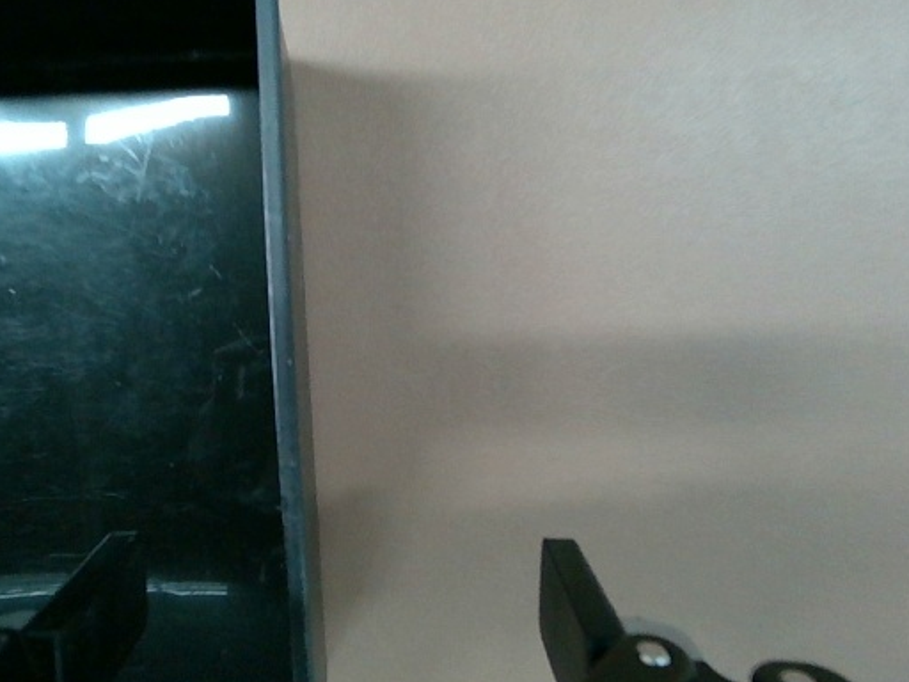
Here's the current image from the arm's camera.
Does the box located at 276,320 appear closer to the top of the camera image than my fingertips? yes
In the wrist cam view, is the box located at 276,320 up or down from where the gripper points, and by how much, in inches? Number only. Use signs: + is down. -2.4
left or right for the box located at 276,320 left
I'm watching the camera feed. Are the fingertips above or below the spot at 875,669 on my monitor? above
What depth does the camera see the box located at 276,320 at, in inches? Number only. 4.9
